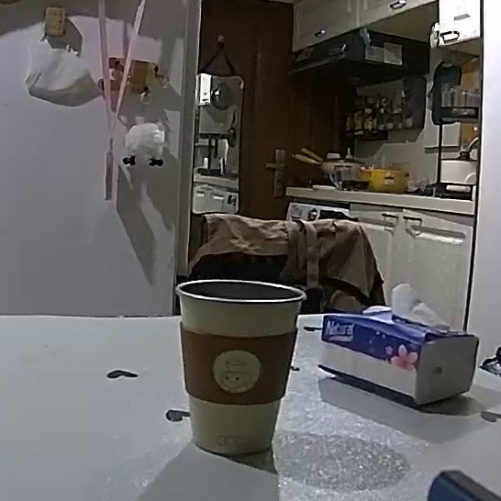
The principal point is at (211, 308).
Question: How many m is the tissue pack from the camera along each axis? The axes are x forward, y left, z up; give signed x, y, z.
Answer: (0.577, -0.143, -0.037)

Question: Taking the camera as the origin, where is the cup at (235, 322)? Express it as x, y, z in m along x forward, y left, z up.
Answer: (0.425, -0.015, -0.008)

